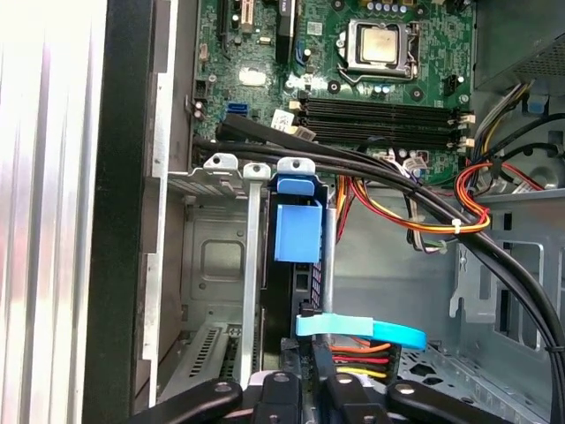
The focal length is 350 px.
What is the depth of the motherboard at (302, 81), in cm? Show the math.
Physical size ≈ 24.4 cm
Endpoints: (197, 75), (470, 93)
Size in the image = √((470 − 197)² + (93 − 75)²) = 274 px
Distance = focal length × physical size / size in the image = 350 × 24.4 / 274 = 31.2 cm
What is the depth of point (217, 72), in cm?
29.9
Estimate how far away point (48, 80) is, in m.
0.31
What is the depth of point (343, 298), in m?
0.32
